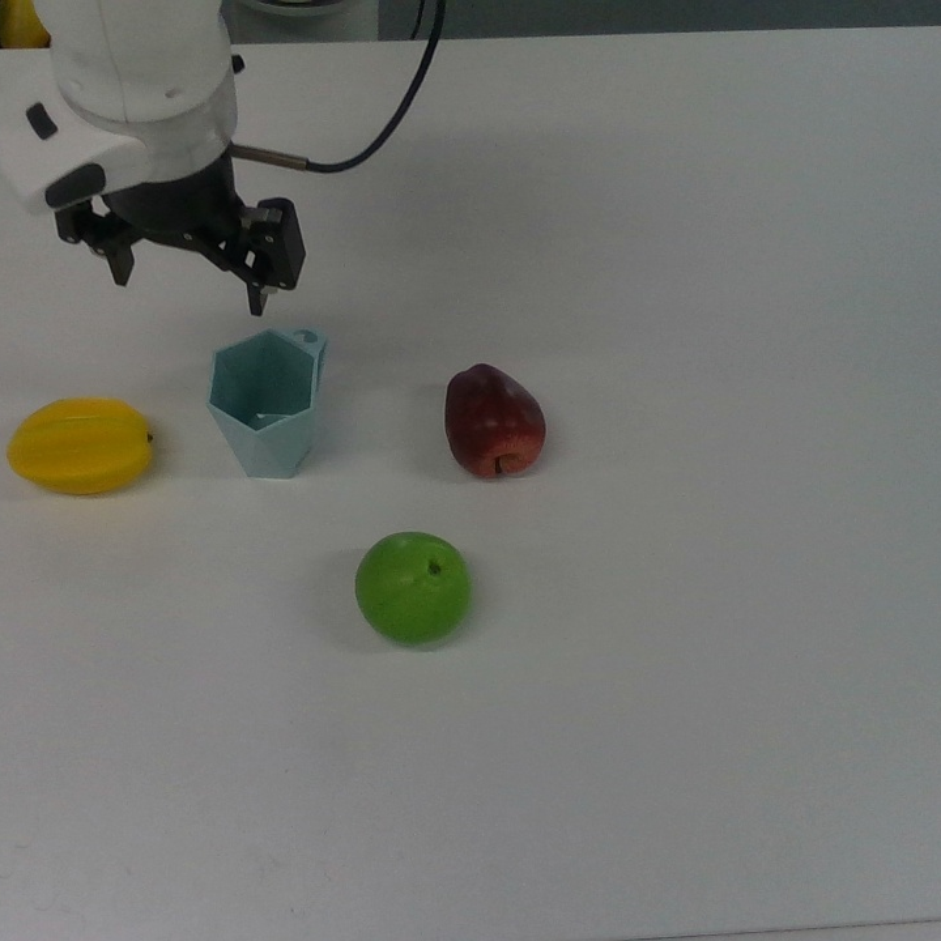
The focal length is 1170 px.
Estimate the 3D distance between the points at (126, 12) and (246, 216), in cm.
19.2
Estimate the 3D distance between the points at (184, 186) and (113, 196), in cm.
4.7
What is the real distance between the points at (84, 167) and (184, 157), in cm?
5.1
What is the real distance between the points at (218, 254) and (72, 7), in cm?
21.7
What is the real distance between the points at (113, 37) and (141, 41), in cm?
1.3
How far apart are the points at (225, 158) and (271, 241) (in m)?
0.060
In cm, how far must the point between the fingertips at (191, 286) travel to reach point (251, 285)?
6.4
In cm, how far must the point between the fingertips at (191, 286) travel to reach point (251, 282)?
6.5
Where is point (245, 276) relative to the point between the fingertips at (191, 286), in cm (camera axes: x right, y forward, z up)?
4.2, -5.1, -0.2
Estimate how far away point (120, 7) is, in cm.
49.9
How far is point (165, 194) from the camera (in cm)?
62.9
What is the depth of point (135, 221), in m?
0.657
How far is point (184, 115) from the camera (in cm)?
57.2
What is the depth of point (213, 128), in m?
0.596
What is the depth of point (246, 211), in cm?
68.8
